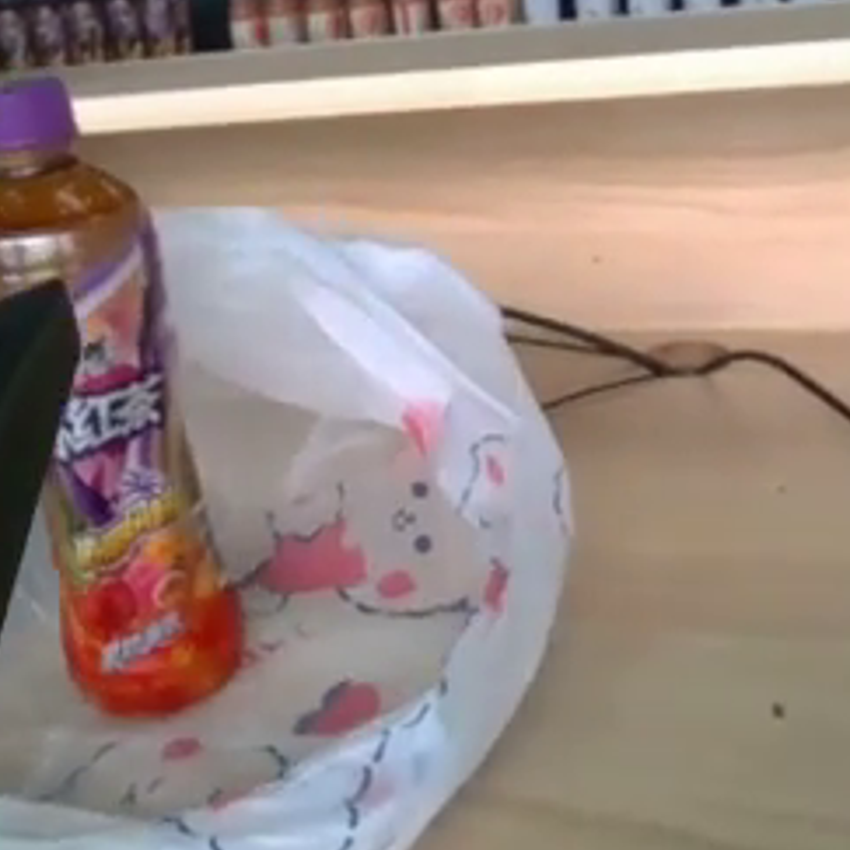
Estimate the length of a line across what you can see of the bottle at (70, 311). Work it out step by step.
True size: about 21.8 cm
Endpoints: (14, 87), (170, 712)
Size in pixels = sqrt((170 - 14)^2 + (712 - 87)^2) = 644 px
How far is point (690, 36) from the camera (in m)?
0.549
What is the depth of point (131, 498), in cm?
37.9
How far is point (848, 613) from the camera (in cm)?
41.3
